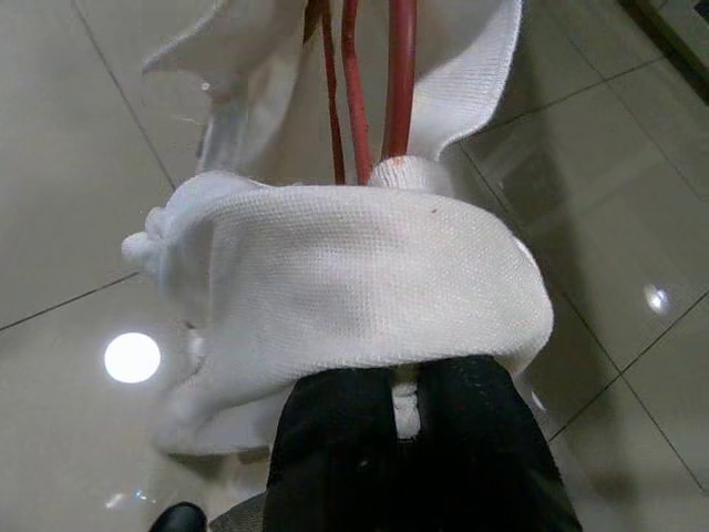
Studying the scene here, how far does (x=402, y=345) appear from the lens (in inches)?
2.46

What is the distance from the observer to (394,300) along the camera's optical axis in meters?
0.064

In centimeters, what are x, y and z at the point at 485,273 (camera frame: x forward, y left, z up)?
(7.2, -2.1, -0.2)

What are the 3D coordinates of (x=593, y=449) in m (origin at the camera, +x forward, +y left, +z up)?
(0.868, -0.473, -0.372)

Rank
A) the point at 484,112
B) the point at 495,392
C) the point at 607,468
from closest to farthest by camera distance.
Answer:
1. the point at 495,392
2. the point at 484,112
3. the point at 607,468

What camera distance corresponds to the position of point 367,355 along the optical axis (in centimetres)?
6.2

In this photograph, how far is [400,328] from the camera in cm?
6.3

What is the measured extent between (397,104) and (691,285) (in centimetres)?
126.7

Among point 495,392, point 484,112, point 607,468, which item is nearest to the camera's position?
point 495,392

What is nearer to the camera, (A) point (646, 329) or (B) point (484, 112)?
(B) point (484, 112)

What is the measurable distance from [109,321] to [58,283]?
0.306 ft

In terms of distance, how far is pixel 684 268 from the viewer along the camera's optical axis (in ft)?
3.537

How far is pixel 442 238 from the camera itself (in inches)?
2.70

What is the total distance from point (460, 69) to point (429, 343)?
0.260ft

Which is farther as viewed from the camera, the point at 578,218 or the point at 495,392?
the point at 578,218

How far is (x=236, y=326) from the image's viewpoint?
8.5 cm

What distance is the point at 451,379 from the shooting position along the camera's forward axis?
6.2 cm

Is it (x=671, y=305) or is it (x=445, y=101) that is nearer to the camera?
(x=445, y=101)

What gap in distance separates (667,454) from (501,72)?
1088 mm

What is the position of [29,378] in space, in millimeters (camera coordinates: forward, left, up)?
(605, 440, -162)

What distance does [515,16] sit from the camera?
4.39 inches
